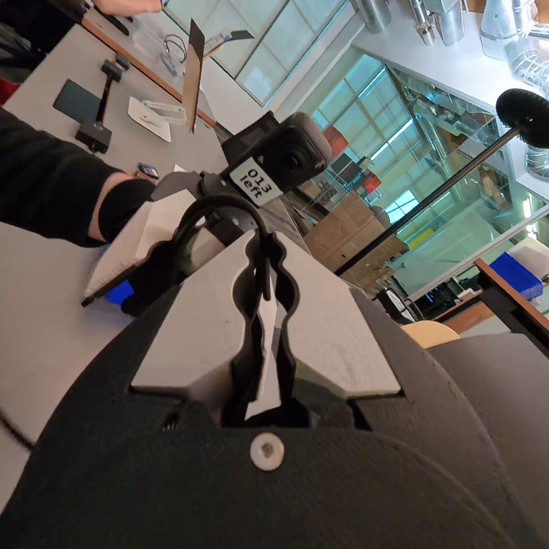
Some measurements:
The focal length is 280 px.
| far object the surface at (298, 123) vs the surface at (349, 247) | surface at (349, 247) |
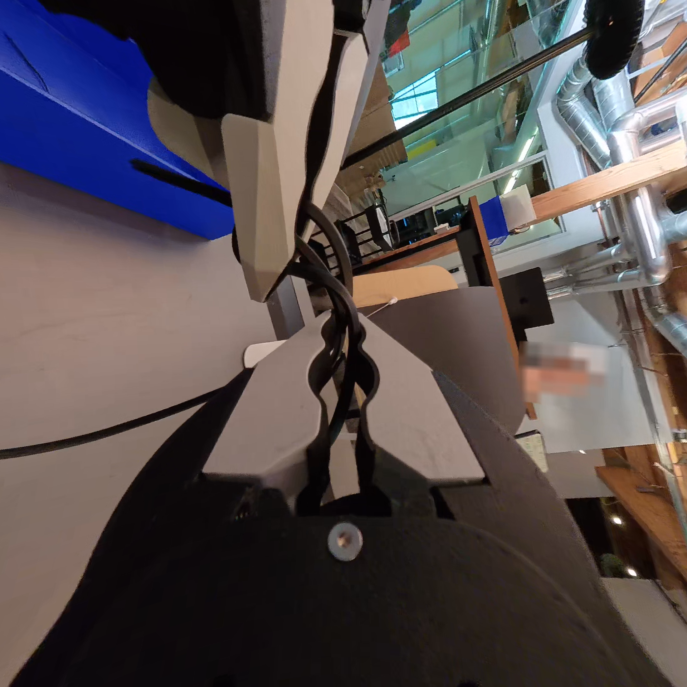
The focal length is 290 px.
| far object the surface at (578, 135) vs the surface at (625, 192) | surface at (578, 135) |
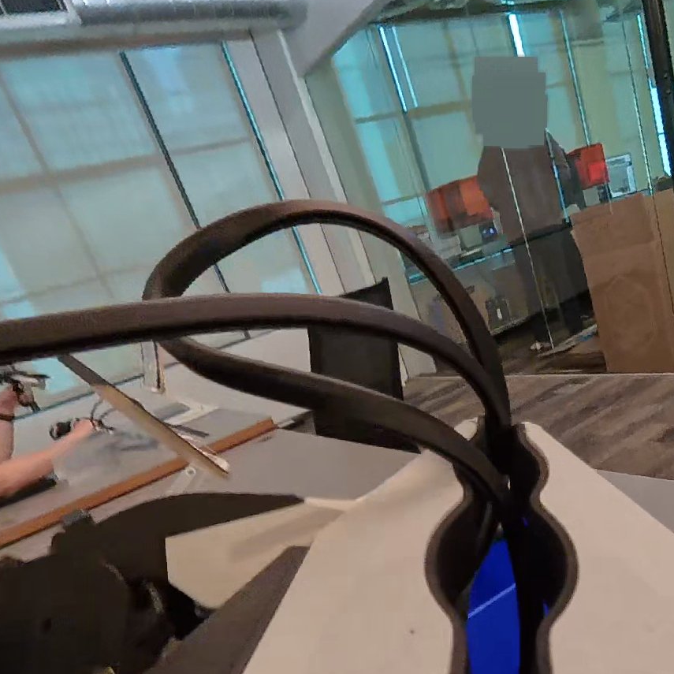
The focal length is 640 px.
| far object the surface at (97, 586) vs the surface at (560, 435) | surface at (560, 435) |
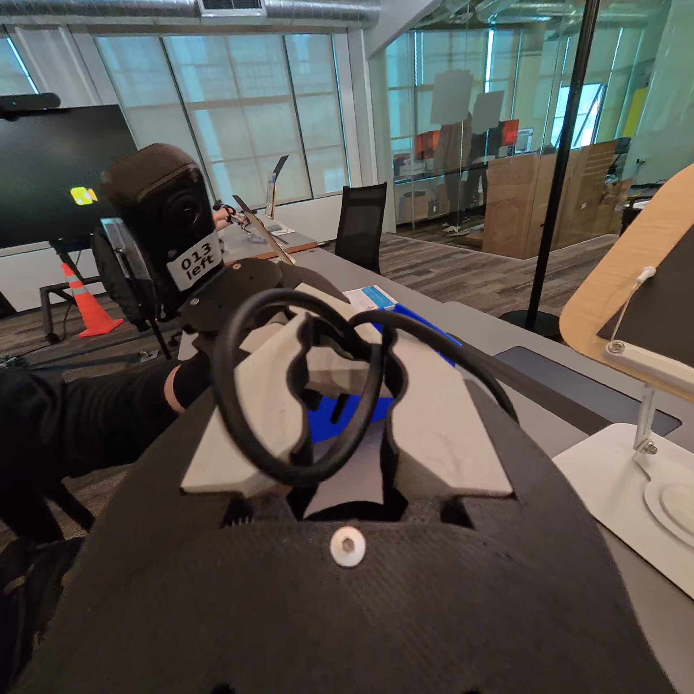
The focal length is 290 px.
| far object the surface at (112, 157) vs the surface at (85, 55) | surface at (85, 55) |
